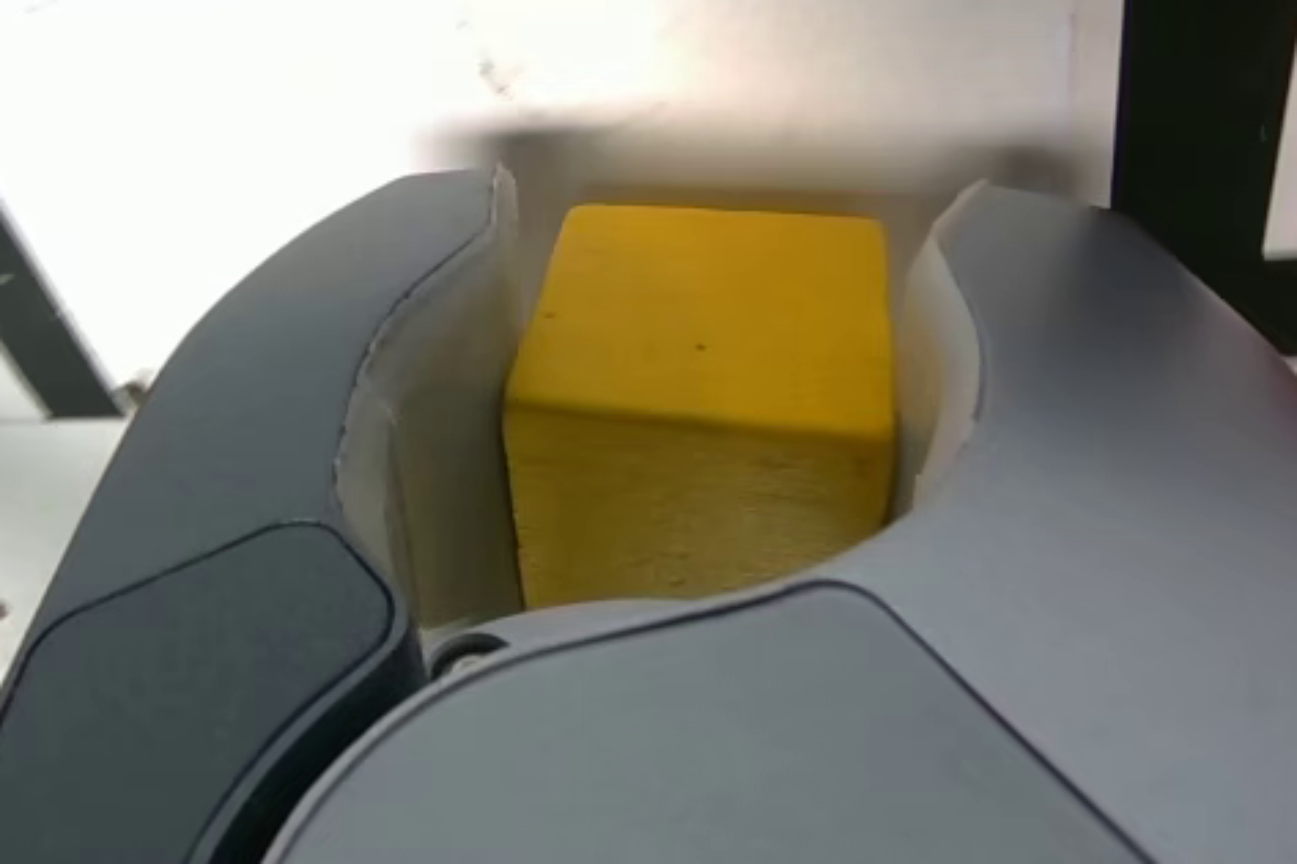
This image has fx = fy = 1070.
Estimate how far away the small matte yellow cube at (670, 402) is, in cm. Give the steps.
True span ~ 3.9 cm
Endpoints: (507, 409), (890, 394)
Span in the image = sqrt((890 - 507)**2 + (409 - 394)**2) = 383 px
Distance from the camera = focal length * true span / span in the image = 1070 * 3.9 / 383 = 10.9 cm
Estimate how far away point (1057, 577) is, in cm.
6.2
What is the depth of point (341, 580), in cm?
7.2
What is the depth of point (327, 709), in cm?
6.4
